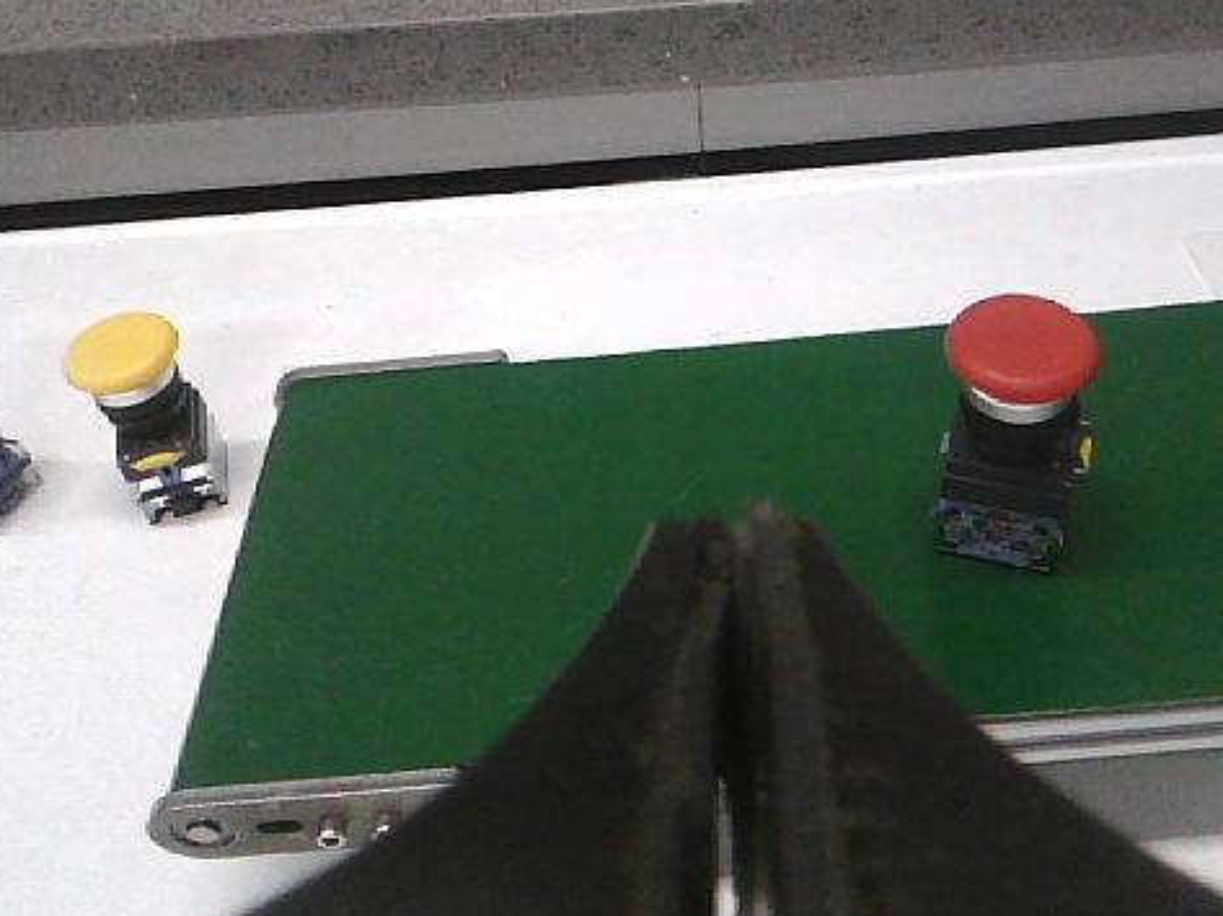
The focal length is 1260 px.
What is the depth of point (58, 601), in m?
0.451
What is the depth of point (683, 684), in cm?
8.2
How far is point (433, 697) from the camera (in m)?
0.340
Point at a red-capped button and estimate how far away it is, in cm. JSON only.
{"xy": [1017, 348], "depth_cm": 32.7}
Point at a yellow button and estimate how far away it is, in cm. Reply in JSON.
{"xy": [120, 355], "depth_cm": 43.7}
